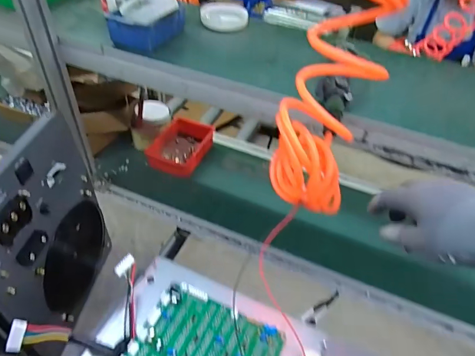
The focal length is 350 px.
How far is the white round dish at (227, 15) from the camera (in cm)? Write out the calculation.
Edge pixels: (200, 17), (248, 17)
Real span ≈ 10.8 cm
Span in the image = 248 - 200 = 48 px
Distance from the camera = focal length × real span / span in the image = 350 × 10.8 / 48 = 78.8 cm
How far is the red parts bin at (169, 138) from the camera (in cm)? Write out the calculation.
Edge pixels: (198, 122), (161, 171)
Real span ≈ 18.2 cm
Span in the image = √((198 - 161)² + (171 - 122)²) = 61 px
Distance from the camera = focal length × real span / span in the image = 350 × 18.2 / 61 = 104.4 cm
